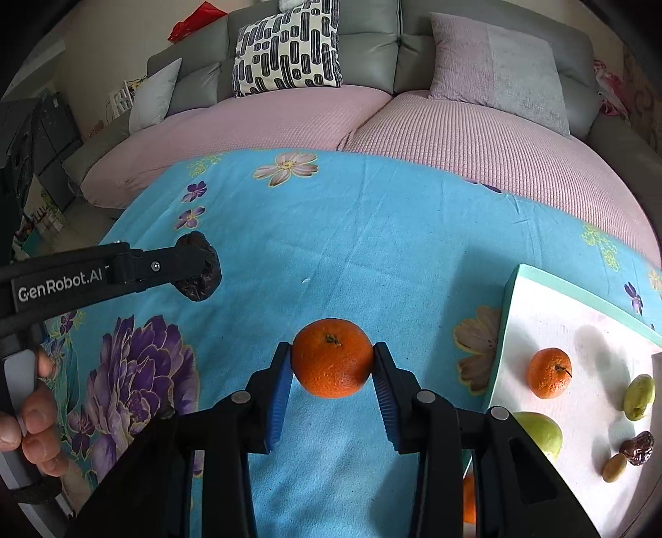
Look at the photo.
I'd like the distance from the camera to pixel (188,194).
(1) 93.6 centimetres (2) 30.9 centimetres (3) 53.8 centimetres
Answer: (2) 30.9 centimetres
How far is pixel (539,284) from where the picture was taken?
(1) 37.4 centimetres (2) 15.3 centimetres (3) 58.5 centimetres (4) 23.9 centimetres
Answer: (2) 15.3 centimetres
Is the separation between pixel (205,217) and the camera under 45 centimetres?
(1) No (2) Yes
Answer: (2) Yes
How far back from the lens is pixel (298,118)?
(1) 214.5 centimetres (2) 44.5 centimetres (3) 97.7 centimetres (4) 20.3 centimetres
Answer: (2) 44.5 centimetres
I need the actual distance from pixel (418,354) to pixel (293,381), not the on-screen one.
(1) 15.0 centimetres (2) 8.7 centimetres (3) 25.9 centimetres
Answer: (2) 8.7 centimetres
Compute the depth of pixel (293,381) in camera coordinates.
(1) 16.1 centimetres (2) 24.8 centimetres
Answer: (1) 16.1 centimetres
